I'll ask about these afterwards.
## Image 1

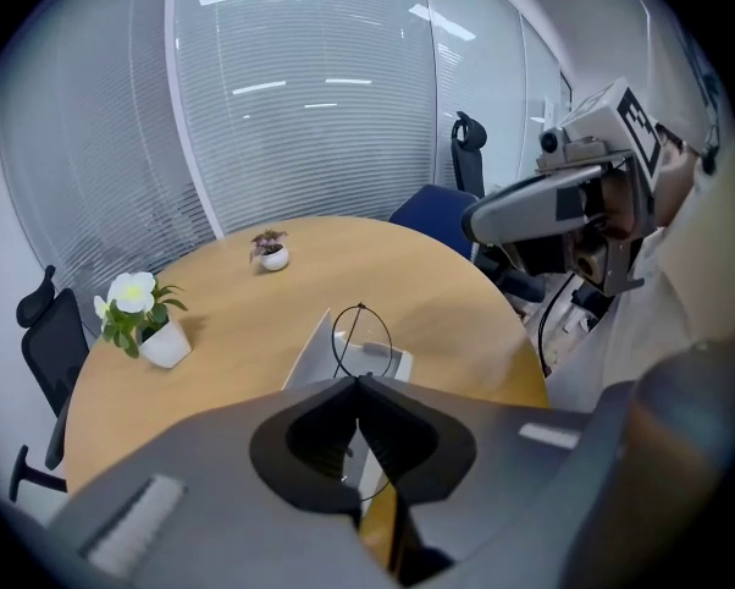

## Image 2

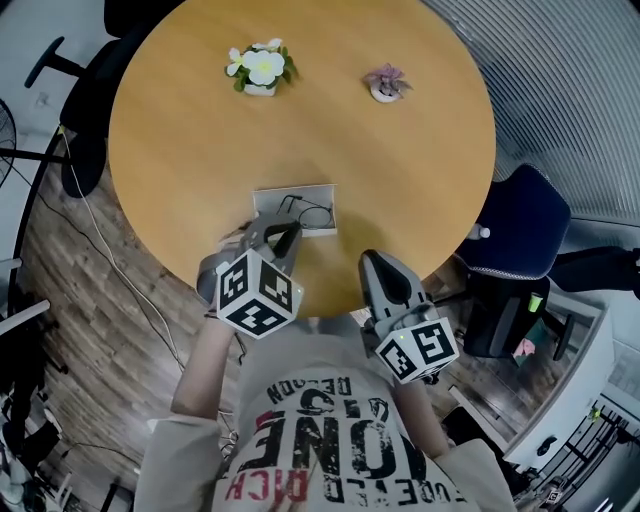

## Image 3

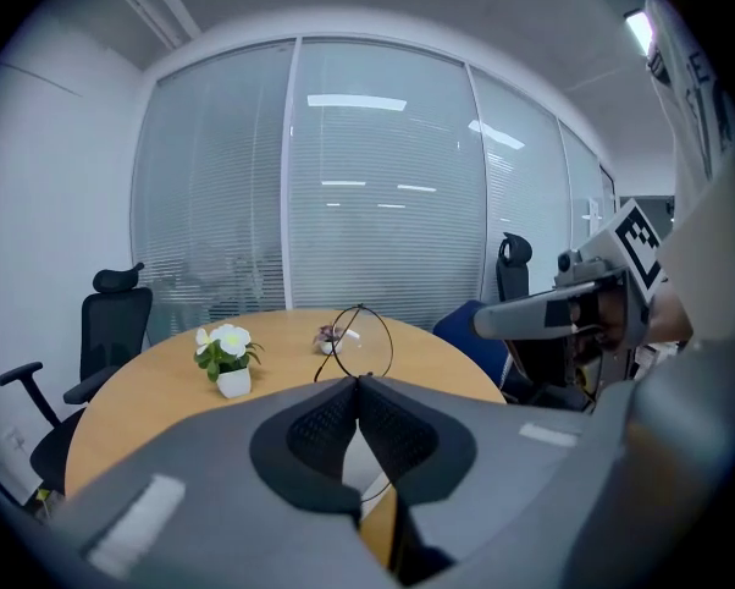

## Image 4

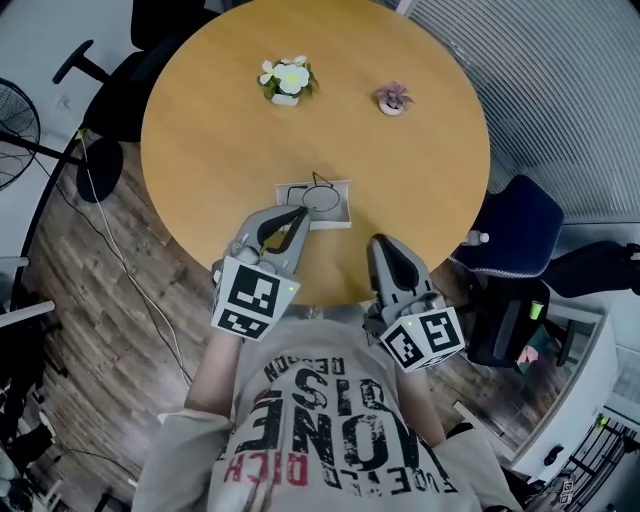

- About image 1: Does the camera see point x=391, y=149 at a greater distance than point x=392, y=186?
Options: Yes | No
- No
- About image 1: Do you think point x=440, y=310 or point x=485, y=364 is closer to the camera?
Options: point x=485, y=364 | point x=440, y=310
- point x=485, y=364
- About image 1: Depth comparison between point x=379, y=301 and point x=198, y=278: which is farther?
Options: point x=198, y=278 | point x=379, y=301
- point x=198, y=278
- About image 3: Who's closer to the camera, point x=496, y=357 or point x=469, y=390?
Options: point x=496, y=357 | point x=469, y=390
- point x=469, y=390
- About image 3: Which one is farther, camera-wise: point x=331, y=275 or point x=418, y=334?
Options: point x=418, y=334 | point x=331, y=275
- point x=331, y=275
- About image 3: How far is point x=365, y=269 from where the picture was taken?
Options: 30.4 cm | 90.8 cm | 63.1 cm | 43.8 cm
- 90.8 cm
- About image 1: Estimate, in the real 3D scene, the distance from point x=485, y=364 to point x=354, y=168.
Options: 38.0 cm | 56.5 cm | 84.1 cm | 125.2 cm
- 84.1 cm
